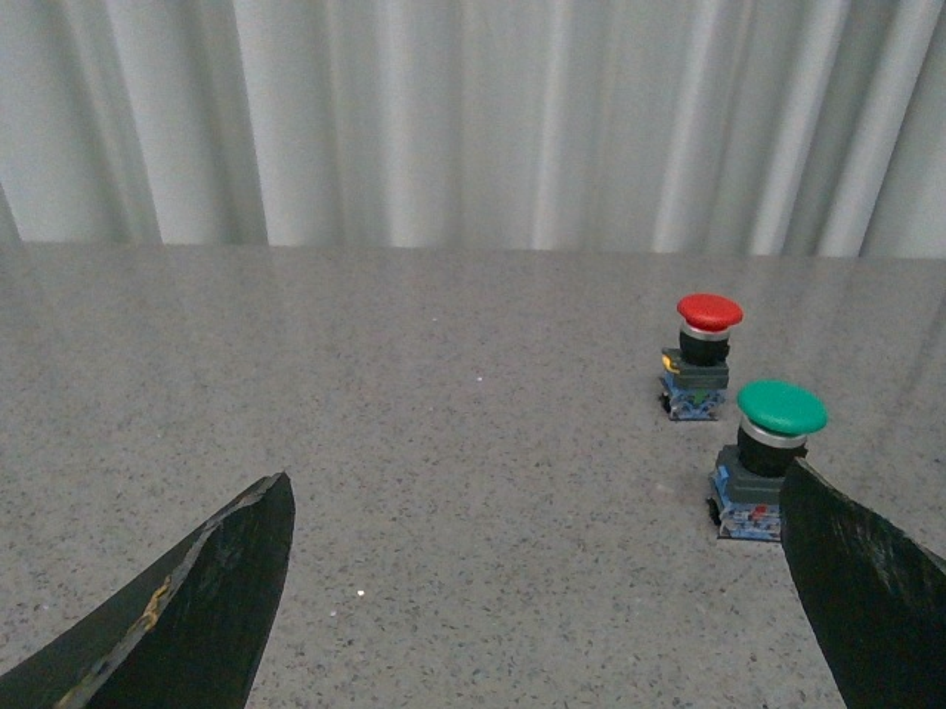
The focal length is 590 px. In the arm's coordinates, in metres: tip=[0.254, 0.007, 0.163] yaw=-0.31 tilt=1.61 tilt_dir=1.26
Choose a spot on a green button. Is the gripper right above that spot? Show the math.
Green button: pixel (779, 406)
Going straight down, the gripper lands: below the picture
Error right in the picture ≈ 0.131 m
Error up in the picture ≈ 0.143 m
Picture right, in the arm's axes = (cos(yaw), sin(yaw)) = (cos(-0.31), sin(-0.31)) = (0.952, -0.305)
Picture up, in the arm's axes = (-sin(yaw), cos(yaw)) = (0.305, 0.952)
Move = error right × picture right + error up × picture up = 0.131 × (0.952, -0.305) + 0.143 × (0.305, 0.952) = (0.168, 0.096) m
New position = tip + move = (0.254, 0.007) + (0.168, 0.096) = (0.422, 0.103) m
Distance to move = √(0.168² + 0.096²) = 0.193 m
Lined up (within 0.02 m)? 0.193 ≥ 0.02, so no
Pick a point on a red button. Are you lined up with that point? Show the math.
Red button: pixel (707, 310)
Going straight down, the gripper lands: below the picture
Error right in the picture ≈ 0.135 m
Error up in the picture ≈ 0.248 m
Picture right, in the arm's axes = (cos(yaw), sin(yaw)) = (cos(-0.31), sin(-0.31)) = (0.952, -0.305)
Picture up, in the arm's axes = (-sin(yaw), cos(yaw)) = (0.305, 0.952)
Move = error right × picture right + error up × picture up = 0.135 × (0.952, -0.305) + 0.248 × (0.305, 0.952) = (0.204, 0.195) m
New position = tip + move = (0.254, 0.007) + (0.204, 0.195) = (0.458, 0.202) m
Distance to move = √(0.204² + 0.195²) = 0.282 m
Lined up (within 0.02 m)? 0.282 ≥ 0.02, so no
